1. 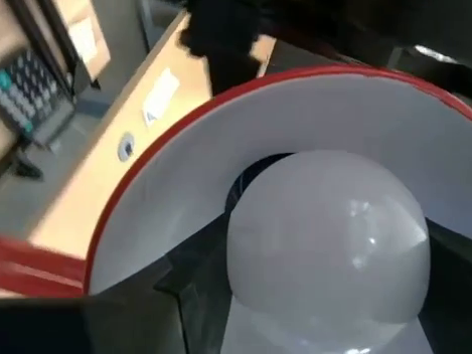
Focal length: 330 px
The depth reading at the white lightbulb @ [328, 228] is 7.6 cm.
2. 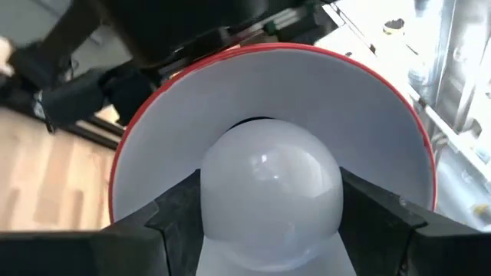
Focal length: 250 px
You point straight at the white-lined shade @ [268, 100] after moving 0.1 cm left and 3.5 cm up.
